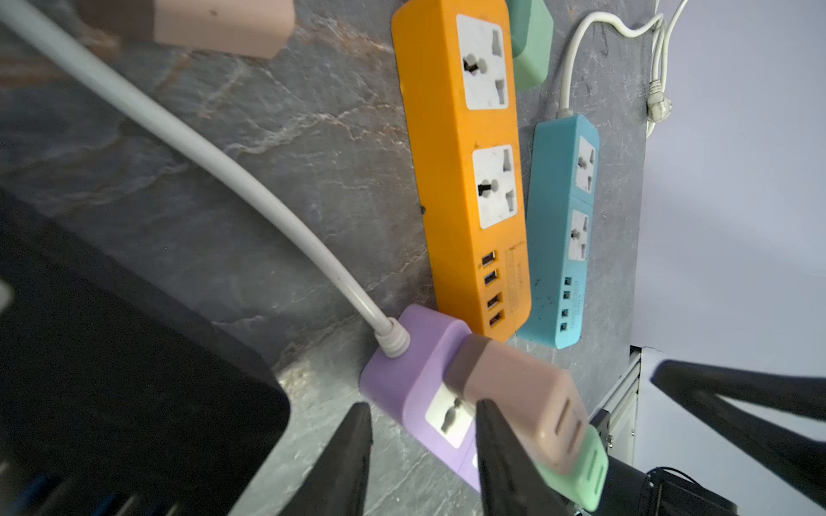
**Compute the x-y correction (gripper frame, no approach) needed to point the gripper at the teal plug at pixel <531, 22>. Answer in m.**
Shift 0.065 meters to the right and 0.122 meters up.

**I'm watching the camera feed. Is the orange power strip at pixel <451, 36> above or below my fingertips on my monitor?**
In the photo, the orange power strip at pixel <451, 36> is above the fingertips.

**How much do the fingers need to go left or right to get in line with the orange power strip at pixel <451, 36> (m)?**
0.015 meters to the right.

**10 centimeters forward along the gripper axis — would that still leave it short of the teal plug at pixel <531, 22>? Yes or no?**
Yes.

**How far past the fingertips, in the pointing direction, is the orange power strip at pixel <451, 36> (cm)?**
About 7.7 centimeters along the axis.

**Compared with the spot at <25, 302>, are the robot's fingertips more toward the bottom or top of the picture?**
The robot's fingertips are closer to the bottom edge than the spot at <25, 302>.

